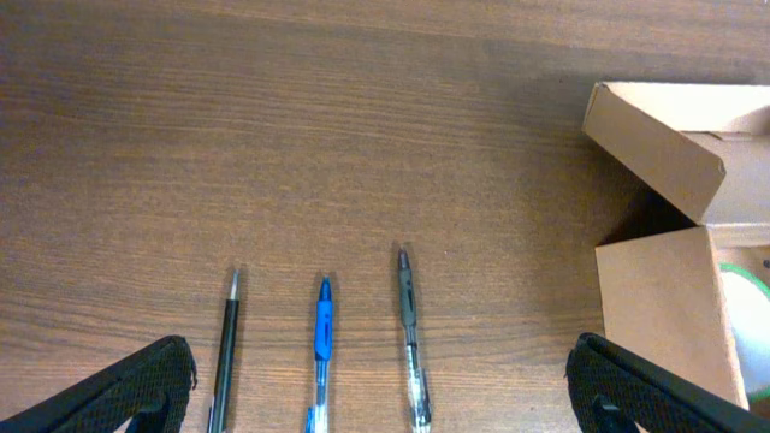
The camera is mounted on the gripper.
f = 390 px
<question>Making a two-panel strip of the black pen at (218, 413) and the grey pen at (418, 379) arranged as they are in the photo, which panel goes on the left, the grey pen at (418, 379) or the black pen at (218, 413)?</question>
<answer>The black pen</answer>
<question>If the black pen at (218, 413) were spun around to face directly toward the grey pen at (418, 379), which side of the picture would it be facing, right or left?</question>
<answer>Right</answer>
